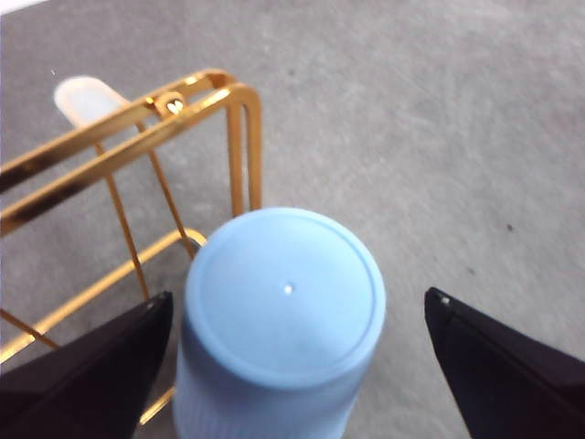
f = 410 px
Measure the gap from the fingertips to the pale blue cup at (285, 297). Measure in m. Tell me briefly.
The separation between the fingertips and the pale blue cup at (285, 297) measures 0.020 m.
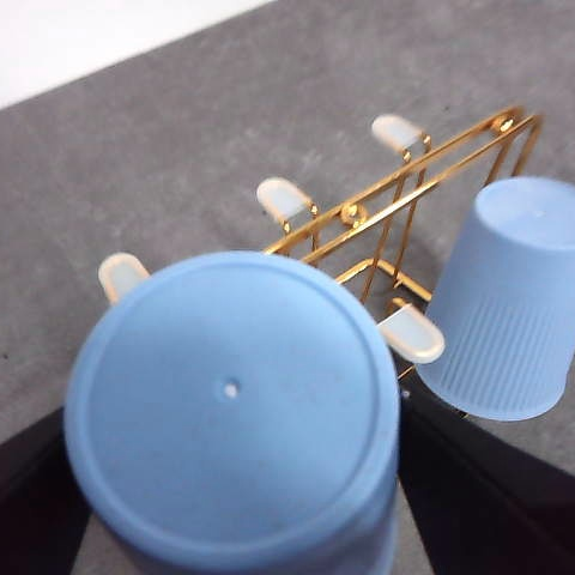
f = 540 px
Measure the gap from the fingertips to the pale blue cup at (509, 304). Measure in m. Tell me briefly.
The separation between the fingertips and the pale blue cup at (509, 304) measures 0.171 m.
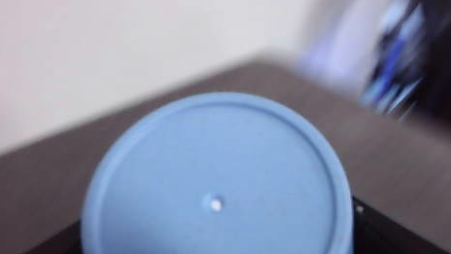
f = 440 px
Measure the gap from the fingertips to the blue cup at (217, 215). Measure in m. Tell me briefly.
The separation between the fingertips and the blue cup at (217, 215) measures 0.043 m.
